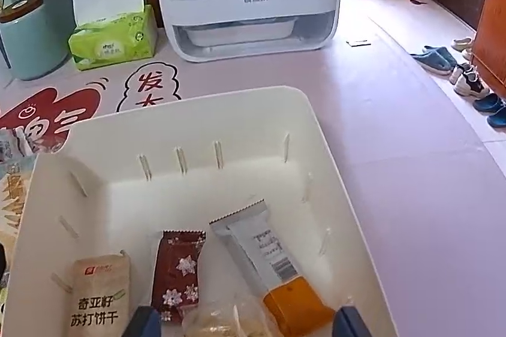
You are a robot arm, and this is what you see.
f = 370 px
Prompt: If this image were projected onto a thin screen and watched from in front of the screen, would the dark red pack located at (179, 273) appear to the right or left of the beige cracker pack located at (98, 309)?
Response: right

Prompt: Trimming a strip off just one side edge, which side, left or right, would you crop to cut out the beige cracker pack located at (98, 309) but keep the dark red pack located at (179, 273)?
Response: left

